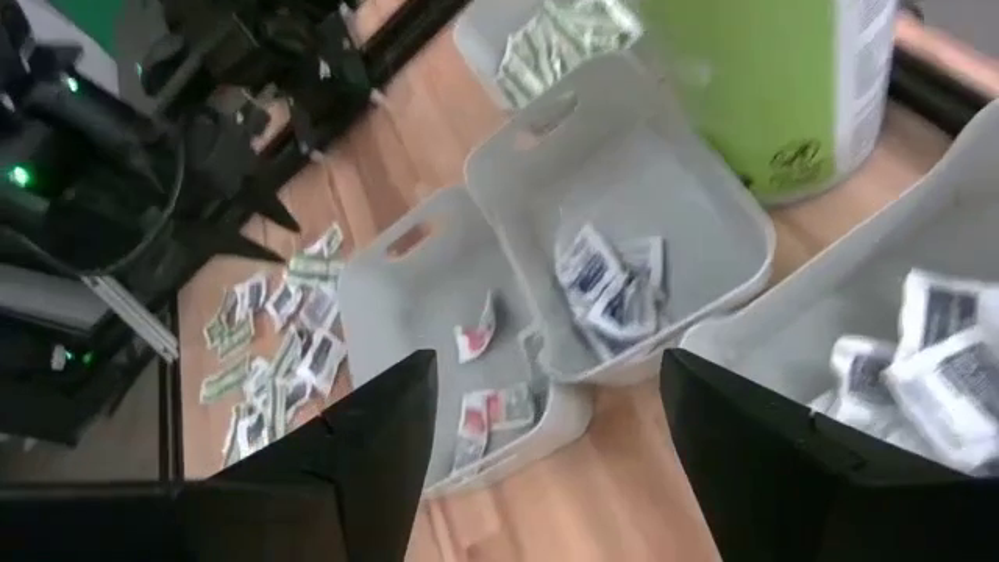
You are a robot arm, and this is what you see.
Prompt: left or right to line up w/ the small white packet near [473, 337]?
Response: Left

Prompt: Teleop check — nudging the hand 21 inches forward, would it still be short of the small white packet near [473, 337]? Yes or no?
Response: No

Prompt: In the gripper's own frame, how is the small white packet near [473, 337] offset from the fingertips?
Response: Left 1.5 inches, down 5.1 inches, forward 10.5 inches

